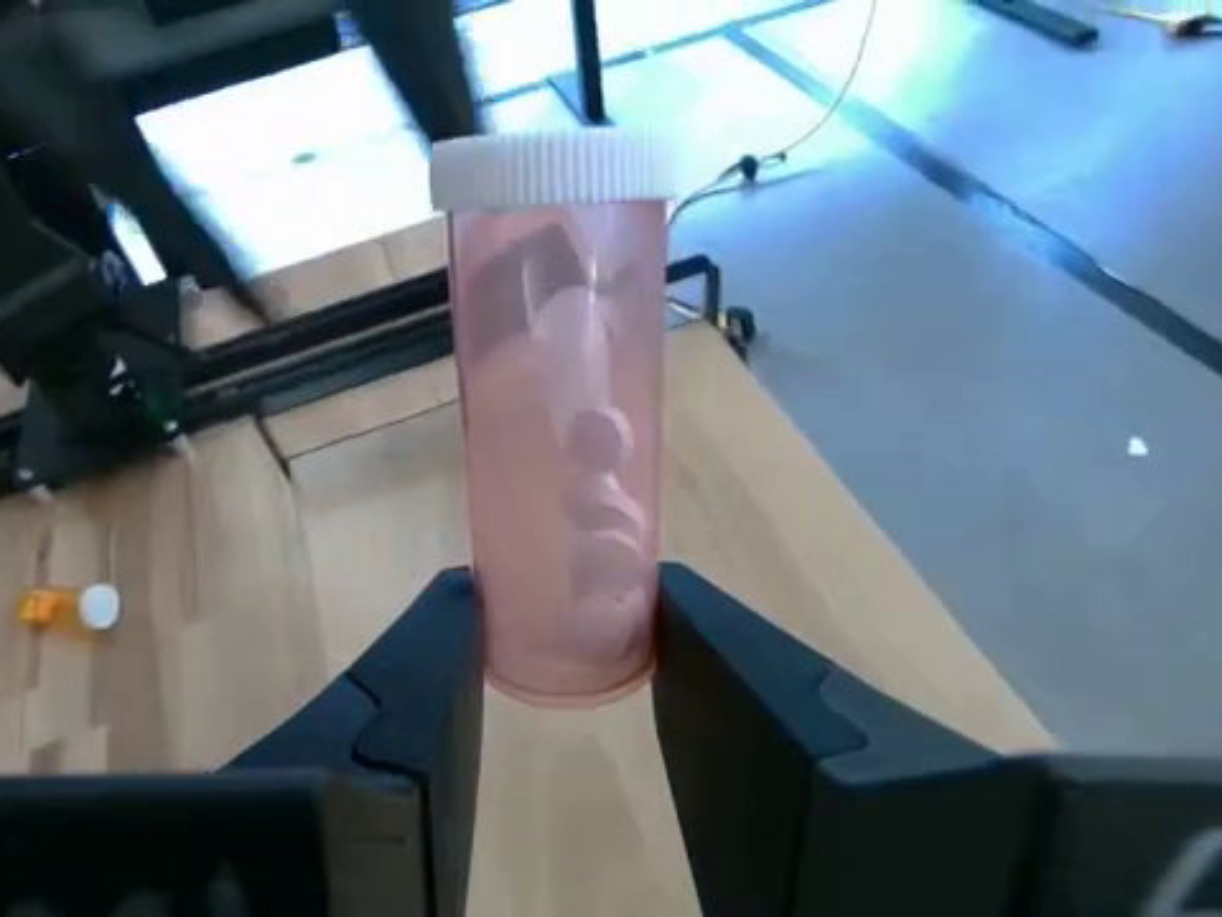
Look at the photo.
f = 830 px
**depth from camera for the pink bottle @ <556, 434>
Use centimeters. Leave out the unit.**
9.1

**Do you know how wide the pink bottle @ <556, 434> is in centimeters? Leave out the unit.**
2.3

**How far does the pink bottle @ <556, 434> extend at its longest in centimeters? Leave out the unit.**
6.4

